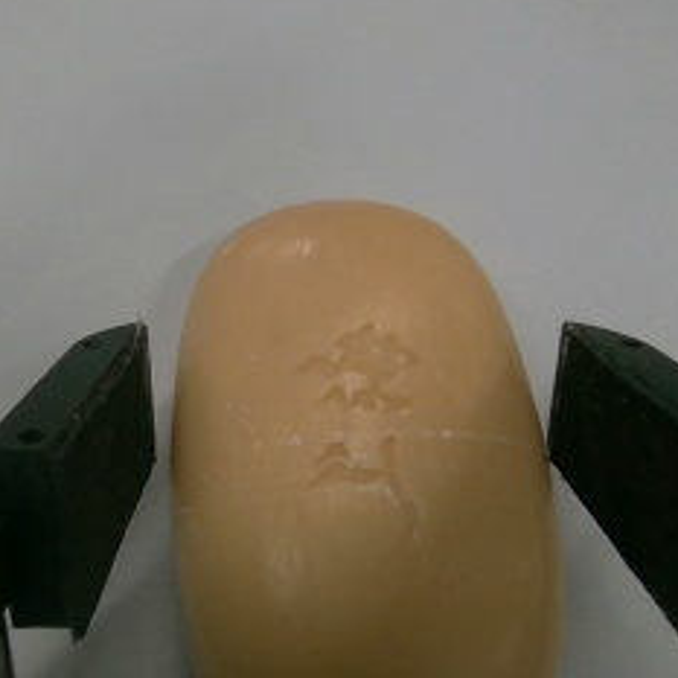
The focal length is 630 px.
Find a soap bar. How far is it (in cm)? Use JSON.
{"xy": [365, 519], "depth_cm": 7.2}
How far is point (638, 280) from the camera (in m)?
0.132
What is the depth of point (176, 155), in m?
0.142
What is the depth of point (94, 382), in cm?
7.7
